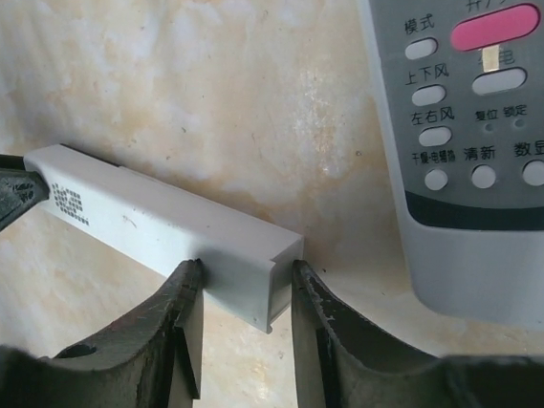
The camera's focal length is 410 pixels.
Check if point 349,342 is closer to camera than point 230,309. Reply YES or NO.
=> YES
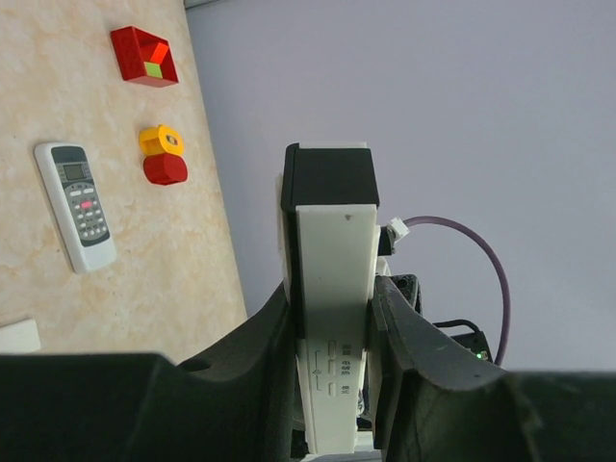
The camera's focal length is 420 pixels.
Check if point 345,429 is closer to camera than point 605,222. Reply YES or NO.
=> YES
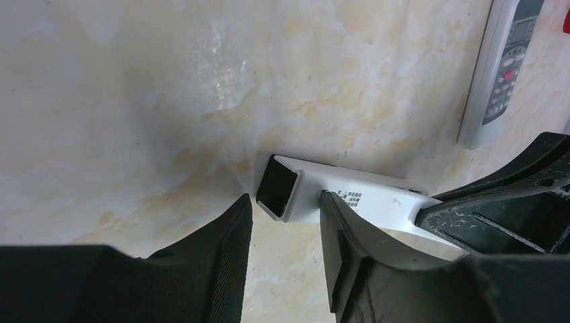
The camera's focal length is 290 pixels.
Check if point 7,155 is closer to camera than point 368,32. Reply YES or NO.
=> YES
